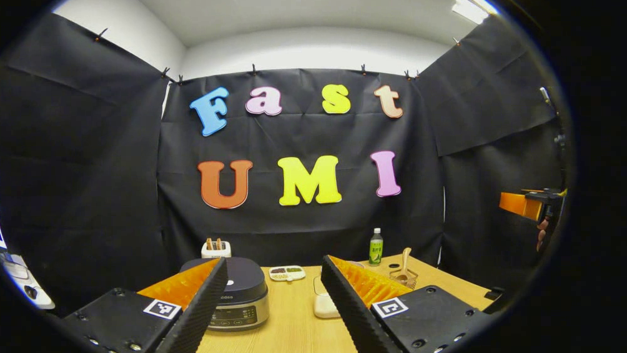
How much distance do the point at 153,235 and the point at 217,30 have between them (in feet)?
8.564

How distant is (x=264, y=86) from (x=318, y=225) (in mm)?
1073

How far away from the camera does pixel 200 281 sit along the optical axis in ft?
0.312

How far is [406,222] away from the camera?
1.164 m

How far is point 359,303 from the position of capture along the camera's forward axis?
8.3 cm

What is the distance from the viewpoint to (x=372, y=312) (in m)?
0.073

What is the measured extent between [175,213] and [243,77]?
113.9 cm

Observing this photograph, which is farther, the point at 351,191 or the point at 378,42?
the point at 378,42

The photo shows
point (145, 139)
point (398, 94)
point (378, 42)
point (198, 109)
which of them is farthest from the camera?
point (378, 42)

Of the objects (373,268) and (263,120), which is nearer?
(373,268)

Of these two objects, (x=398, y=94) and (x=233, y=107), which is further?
(x=398, y=94)

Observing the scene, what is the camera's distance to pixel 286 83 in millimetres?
1213

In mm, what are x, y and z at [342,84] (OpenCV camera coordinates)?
(233, -742, 1276)

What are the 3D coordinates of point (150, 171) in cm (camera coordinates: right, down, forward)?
(-95.2, -3.1, 88.2)

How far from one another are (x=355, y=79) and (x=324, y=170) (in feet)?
2.722

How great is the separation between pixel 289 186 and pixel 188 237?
0.713m

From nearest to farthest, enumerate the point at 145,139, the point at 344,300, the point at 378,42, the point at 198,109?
the point at 344,300 < the point at 145,139 < the point at 198,109 < the point at 378,42

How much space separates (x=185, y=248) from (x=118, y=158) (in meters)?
0.730

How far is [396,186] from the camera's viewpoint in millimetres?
1183

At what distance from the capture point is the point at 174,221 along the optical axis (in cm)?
95.6

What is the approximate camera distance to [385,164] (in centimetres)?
120.0

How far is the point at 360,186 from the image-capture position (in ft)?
3.839

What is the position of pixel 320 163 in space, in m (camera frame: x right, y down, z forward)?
(0.044, -0.088, 1.180)
